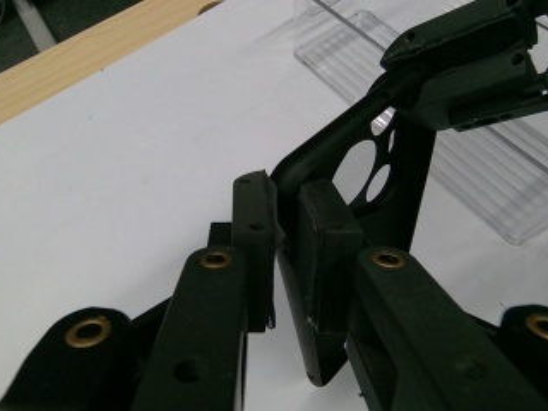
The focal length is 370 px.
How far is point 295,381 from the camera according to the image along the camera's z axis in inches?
9.23

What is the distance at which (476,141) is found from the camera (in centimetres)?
30.4

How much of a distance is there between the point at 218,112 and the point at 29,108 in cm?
18.4

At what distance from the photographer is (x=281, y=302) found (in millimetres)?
257

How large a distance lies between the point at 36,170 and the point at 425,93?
0.317 metres

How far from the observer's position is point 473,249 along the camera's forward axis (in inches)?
10.58

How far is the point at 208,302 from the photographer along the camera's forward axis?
6.4 cm

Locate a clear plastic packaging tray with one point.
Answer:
[495,166]

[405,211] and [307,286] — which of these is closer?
[307,286]

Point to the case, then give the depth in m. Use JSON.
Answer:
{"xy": [403, 182], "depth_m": 0.148}

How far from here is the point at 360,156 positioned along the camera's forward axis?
12.00 inches

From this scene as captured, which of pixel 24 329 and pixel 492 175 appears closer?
pixel 24 329

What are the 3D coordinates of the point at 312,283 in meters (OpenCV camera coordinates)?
(0.009, 0.018, 0.089)

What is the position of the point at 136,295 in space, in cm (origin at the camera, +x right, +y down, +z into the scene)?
(-9.9, 6.4, 26.1)

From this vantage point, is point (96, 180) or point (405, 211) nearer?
point (405, 211)

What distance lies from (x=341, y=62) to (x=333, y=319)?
30.8cm

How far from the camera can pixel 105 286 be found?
26.4cm

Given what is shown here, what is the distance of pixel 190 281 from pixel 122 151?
0.917 feet

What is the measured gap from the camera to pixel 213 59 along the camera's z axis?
0.359m
